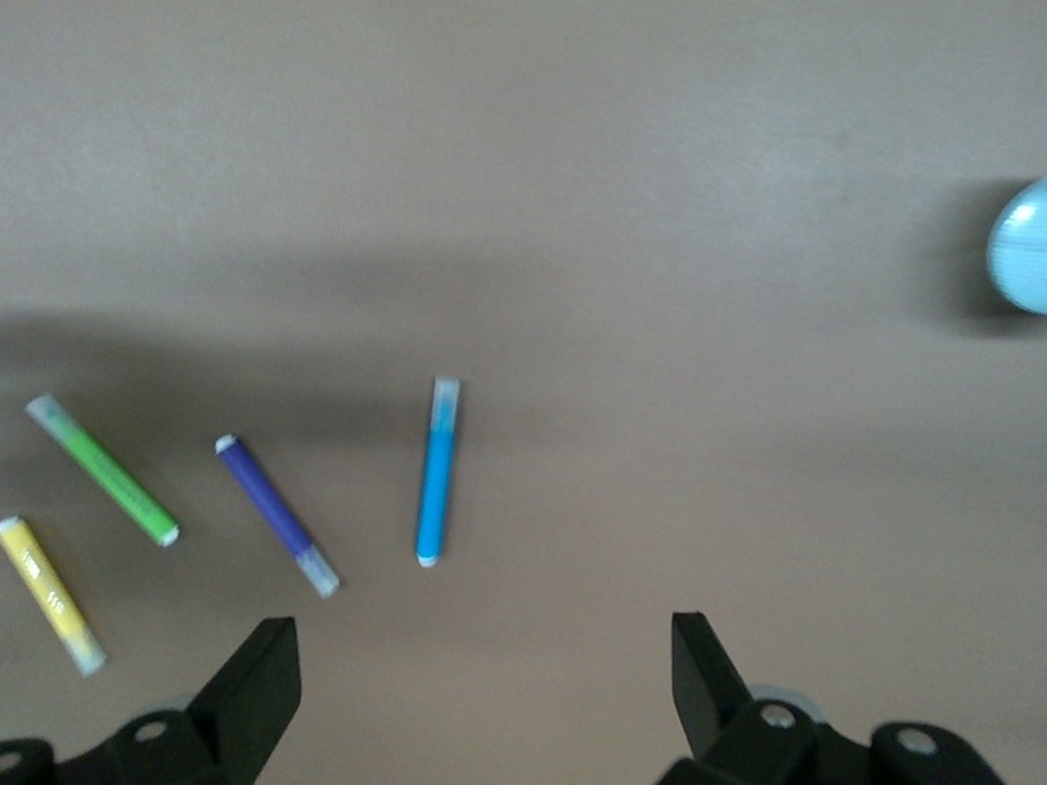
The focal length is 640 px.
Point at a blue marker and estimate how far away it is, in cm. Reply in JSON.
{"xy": [231, 448], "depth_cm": 42.7}
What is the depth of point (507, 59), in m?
0.362
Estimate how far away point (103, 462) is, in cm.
43.9
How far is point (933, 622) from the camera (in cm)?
43.4
